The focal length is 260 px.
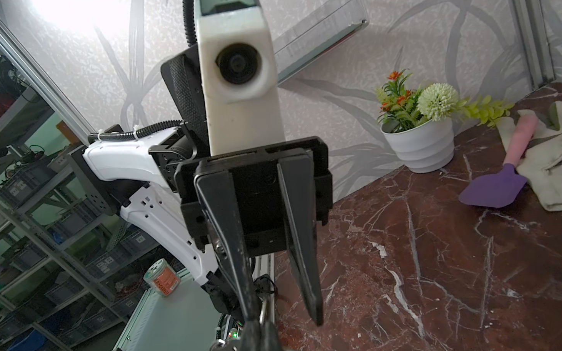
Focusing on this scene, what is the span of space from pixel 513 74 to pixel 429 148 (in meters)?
0.326

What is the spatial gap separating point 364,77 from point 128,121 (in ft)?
2.093

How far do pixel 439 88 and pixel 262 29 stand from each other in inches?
19.46

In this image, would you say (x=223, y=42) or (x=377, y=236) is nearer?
(x=223, y=42)

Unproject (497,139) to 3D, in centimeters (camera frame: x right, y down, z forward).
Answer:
(43.2, -6.7, 57.3)

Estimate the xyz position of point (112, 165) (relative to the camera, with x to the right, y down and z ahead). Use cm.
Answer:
(-23.5, -1.2, 34.1)

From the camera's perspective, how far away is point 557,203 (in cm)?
40.0

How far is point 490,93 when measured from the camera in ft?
2.301

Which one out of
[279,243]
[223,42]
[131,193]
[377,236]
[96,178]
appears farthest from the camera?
[377,236]

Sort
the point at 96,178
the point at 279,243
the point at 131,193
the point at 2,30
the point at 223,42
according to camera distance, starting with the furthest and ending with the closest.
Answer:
the point at 2,30
the point at 131,193
the point at 96,178
the point at 279,243
the point at 223,42

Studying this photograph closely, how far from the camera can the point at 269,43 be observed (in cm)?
11.9

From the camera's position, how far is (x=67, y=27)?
605 millimetres

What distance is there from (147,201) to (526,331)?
53.7 centimetres

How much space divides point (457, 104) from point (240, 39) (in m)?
0.512

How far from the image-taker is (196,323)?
0.616 meters

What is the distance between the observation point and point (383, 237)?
0.527 meters

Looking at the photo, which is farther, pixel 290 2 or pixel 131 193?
pixel 290 2

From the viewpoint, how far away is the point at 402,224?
0.527 metres

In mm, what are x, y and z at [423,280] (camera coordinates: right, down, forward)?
(215, 151, 417)

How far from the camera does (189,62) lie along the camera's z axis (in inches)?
7.73

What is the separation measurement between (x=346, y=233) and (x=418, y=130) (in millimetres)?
244

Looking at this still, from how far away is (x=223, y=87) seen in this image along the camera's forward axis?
12.8 centimetres

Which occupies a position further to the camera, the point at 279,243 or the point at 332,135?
the point at 332,135
